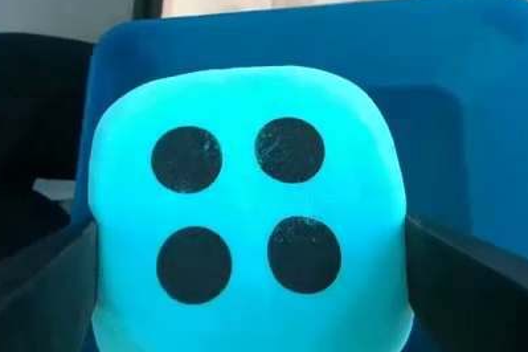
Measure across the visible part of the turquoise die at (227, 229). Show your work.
True size ≈ 7.1 cm
Endpoints: (101, 237), (403, 219)
Apparent size = √((403 - 101)² + (237 - 219)²) = 303 px
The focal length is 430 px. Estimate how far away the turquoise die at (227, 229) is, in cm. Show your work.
Depth = focal length · true size / apparent size = 430 · 7.1 / 303 = 10.1 cm
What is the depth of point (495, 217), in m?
0.192
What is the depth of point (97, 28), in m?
1.283
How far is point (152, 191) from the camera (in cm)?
10.2
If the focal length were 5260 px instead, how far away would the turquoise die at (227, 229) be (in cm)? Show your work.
Depth = focal length · true size / apparent size = 5260 · 7.1 / 303 = 123.3 cm
